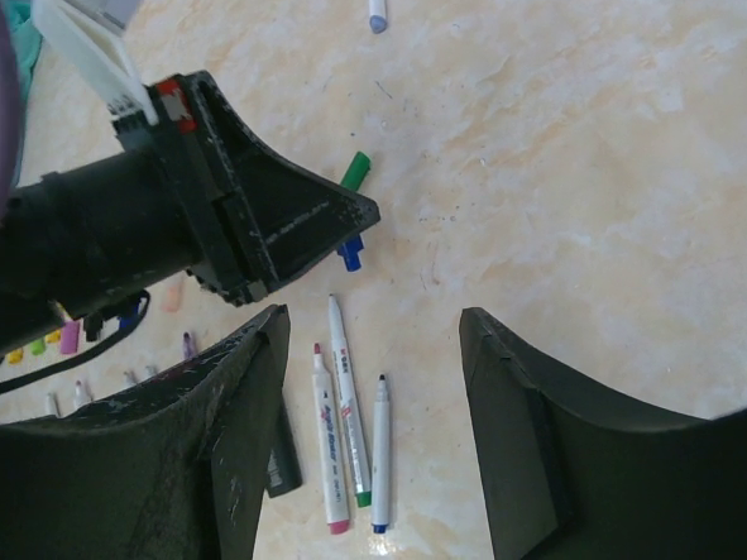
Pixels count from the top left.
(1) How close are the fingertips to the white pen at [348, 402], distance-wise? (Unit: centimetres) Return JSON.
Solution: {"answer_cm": 16.7}
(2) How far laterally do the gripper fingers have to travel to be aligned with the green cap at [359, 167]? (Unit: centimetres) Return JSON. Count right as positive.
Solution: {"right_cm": -1.6}
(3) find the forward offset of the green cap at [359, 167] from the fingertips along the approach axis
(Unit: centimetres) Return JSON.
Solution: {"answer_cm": 18.6}
